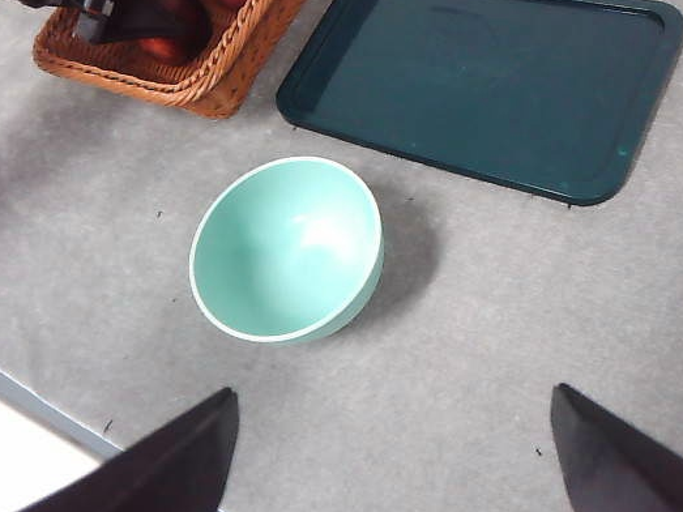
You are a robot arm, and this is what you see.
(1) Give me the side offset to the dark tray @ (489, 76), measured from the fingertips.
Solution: 6.7 centimetres to the right
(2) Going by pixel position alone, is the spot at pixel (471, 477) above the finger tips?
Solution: no
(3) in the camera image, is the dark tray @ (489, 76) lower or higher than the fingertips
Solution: higher
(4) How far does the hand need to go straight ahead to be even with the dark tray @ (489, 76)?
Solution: approx. 33.5 centimetres
